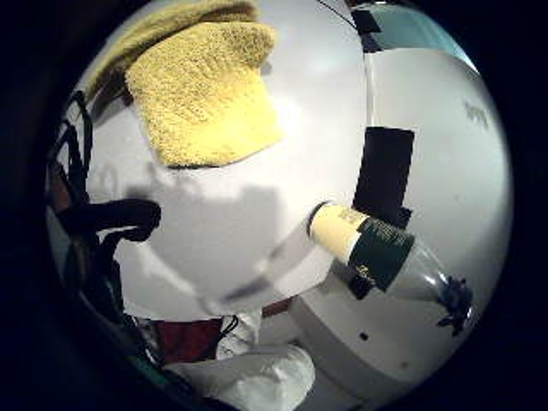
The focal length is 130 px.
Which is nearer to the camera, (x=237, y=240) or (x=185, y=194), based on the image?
(x=185, y=194)

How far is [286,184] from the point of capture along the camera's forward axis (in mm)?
169

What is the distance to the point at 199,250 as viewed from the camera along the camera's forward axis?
0.130 meters

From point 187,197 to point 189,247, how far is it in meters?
0.059

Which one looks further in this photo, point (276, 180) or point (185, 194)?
point (276, 180)

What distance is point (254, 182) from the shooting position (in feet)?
0.473

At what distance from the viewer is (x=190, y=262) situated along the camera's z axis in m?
0.128

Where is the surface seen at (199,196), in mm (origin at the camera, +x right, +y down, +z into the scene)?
(-79, -2, 117)

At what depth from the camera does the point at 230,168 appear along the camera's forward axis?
0.126 meters

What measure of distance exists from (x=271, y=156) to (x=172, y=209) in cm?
12.2

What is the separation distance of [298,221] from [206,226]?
13.1 centimetres

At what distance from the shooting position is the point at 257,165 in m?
0.141

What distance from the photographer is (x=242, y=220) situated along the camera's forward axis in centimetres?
14.9

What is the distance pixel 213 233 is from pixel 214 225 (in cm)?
1.1

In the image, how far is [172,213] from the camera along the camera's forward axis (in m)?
0.106

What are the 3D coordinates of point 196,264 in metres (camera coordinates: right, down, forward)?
(-0.102, 0.083, 0.132)

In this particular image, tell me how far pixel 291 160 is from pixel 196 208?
0.126m

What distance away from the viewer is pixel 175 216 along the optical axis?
109 mm

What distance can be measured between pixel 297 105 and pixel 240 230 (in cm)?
17.2

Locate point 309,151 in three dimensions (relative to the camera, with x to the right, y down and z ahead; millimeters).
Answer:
(43, -64, 171)

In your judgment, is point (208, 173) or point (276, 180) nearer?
point (208, 173)
